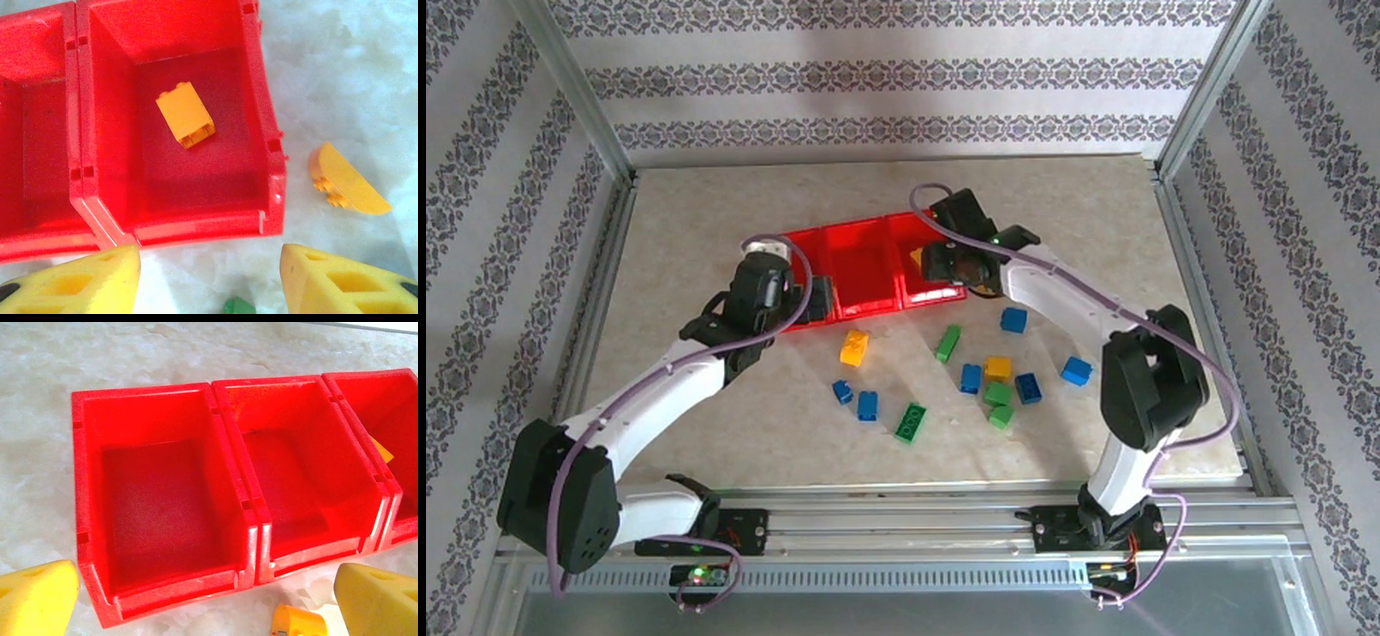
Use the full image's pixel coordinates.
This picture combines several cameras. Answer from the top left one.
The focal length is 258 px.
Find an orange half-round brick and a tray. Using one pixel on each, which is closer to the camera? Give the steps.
Orange half-round brick: at (346, 184), depth ≈ 18.2 cm
Tray: at (273, 164), depth ≈ 14.4 cm
Comparison: 14.4 < 18.2
Closer to the camera: tray
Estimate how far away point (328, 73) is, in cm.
22.7
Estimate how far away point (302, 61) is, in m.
0.232
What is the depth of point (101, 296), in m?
0.062
